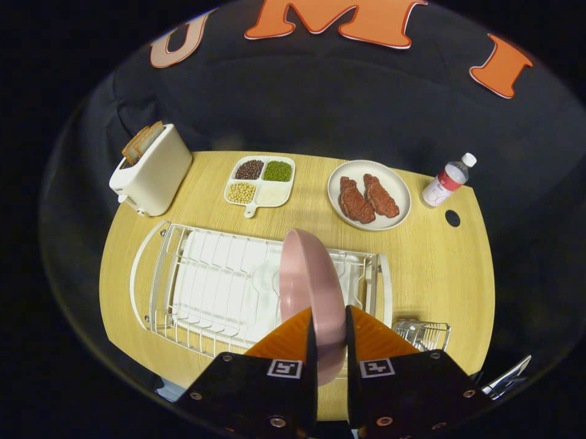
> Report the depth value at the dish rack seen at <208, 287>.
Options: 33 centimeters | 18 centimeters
33 centimeters
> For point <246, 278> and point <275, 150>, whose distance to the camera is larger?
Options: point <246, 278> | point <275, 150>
point <275, 150>
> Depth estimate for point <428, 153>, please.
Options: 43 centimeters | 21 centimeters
43 centimeters
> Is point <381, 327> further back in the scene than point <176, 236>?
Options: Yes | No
No
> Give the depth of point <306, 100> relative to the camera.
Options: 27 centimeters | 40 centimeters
40 centimeters
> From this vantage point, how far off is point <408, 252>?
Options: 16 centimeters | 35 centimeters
35 centimeters
